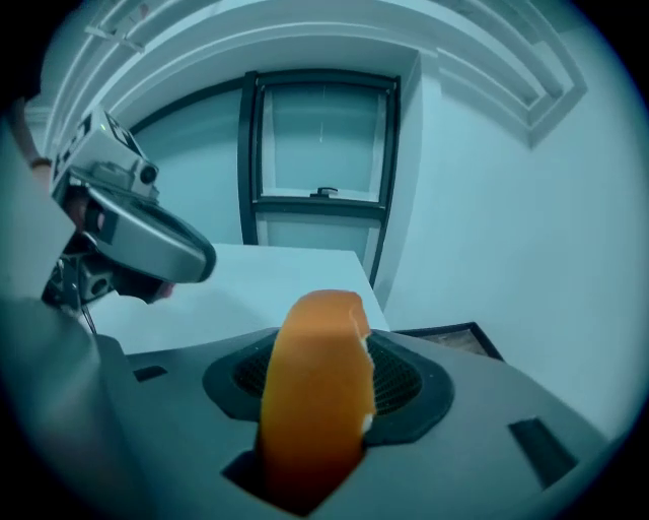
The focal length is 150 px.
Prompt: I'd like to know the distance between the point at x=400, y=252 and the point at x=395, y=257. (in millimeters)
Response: 55 millimeters.

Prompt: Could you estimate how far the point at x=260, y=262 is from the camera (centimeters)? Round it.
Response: 51 centimeters.

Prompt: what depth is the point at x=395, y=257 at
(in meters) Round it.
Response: 0.79 meters.

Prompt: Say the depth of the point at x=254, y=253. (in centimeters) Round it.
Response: 57 centimeters.

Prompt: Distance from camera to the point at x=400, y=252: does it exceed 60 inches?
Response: Nope.

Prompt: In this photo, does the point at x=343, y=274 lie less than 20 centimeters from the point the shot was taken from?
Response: Nope.

